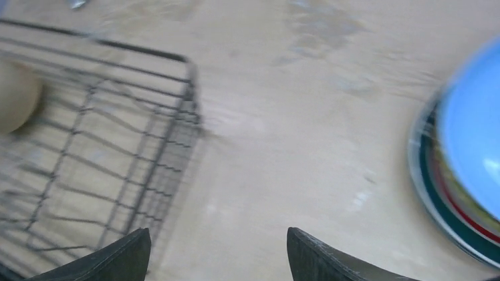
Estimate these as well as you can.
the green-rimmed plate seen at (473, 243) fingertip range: 23.0 centimetres
